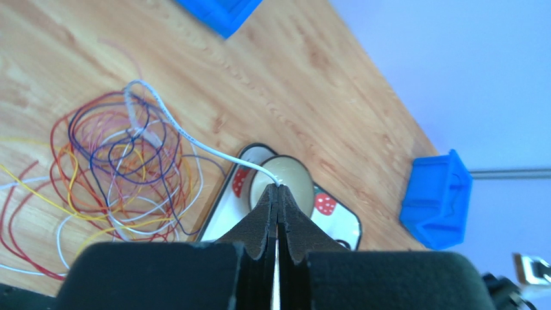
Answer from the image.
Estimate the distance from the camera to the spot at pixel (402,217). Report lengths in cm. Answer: 75.1 cm.
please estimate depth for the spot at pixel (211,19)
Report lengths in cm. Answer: 40.5 cm.
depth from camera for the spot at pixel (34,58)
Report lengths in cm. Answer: 30.9 cm.
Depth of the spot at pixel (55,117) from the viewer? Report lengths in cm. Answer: 31.6 cm.
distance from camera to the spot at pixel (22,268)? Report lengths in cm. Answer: 29.0 cm.
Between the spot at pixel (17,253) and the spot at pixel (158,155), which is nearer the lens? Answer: The spot at pixel (17,253).
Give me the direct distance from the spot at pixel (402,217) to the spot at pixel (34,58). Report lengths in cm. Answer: 79.8 cm.
